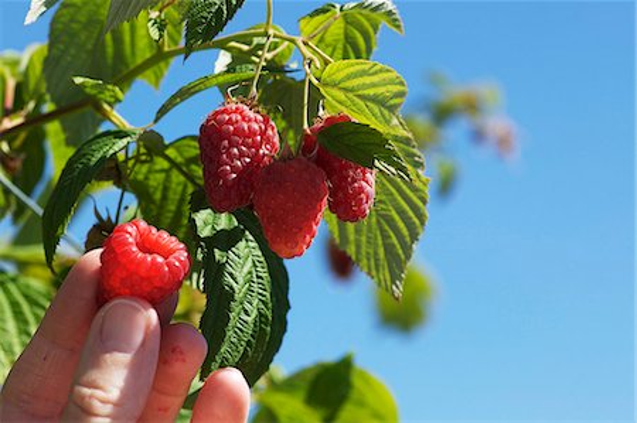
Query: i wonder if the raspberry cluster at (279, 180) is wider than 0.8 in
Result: Yes
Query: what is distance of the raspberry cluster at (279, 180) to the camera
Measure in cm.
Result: ~43 cm
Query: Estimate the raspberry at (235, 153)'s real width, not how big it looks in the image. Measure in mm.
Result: ~17 mm
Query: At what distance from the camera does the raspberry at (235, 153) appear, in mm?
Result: ~433 mm
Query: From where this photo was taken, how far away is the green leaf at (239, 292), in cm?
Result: ~45 cm
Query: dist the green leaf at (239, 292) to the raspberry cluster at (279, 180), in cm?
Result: ~4 cm
